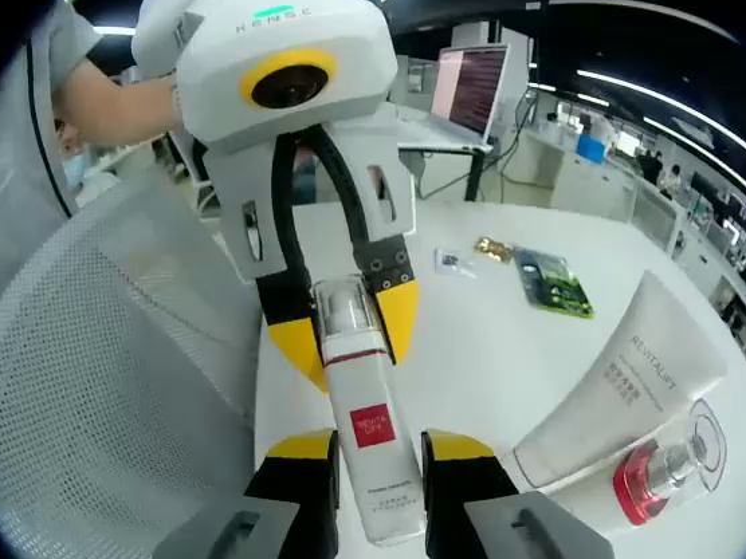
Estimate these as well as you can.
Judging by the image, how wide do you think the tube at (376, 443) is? Around 24 mm.
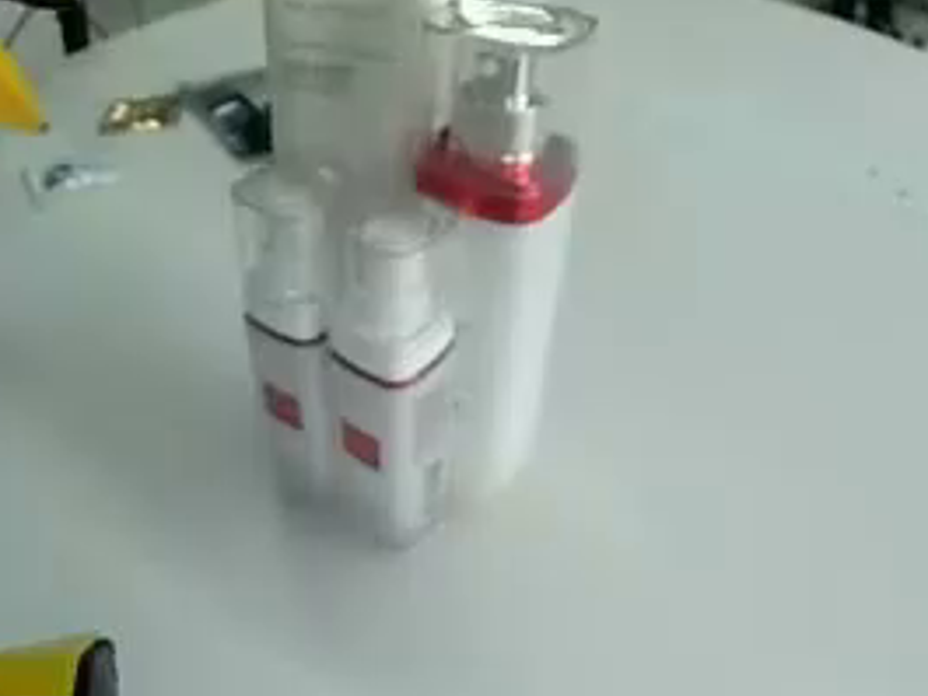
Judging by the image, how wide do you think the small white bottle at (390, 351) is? Around 33 mm.
